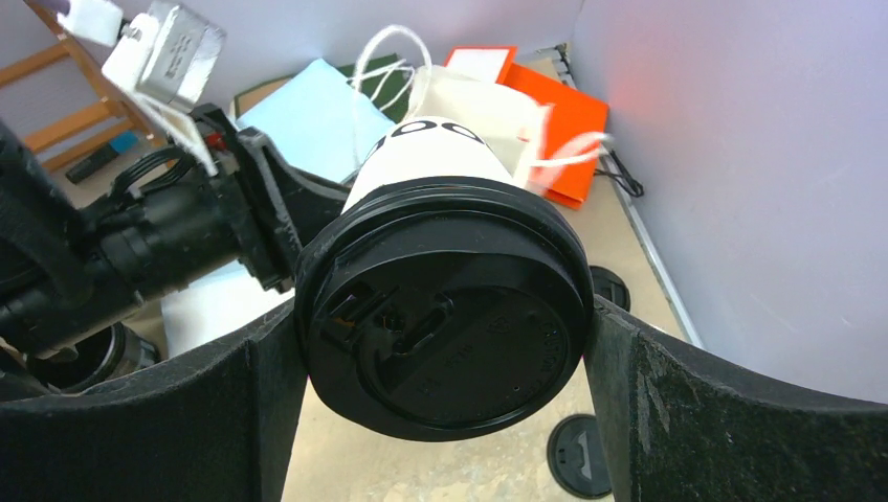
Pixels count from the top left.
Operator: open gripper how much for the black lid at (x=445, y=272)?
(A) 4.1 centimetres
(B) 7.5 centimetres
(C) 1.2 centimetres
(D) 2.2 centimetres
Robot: B
